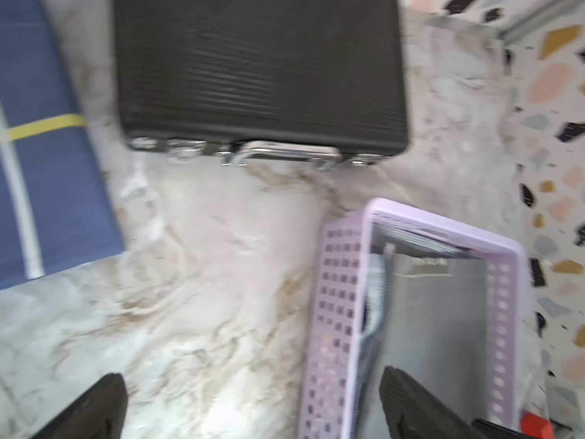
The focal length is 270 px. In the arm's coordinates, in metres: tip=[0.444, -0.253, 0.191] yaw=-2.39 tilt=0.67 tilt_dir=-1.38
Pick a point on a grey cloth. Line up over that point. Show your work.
Grey cloth: at (435, 320)
Where the gripper would land: (185, 300)
Error right in the image ~ 0.259 m
Error up in the image ~ -0.026 m
Image right, in the arm's axes = (cos(yaw), sin(yaw)) = (cos(-2.39), sin(-2.39)) = (-0.731, -0.683)
Image up, in the arm's axes = (-sin(yaw), cos(yaw)) = (0.683, -0.731)
Move = error right * image right + error up * image up = 0.259 * (-0.731, -0.683) + (-0.026) * (0.683, -0.731) = (-0.207, -0.158) m
New position = tip + move = (0.444, -0.253) + (-0.207, -0.158) = (0.237, -0.411) m
Distance to move = sqrt((-0.207)**2 + (-0.158)**2) = 0.260 m
Lined up before the move (within 0.02 m)? 0.260 >= 0.02, so no
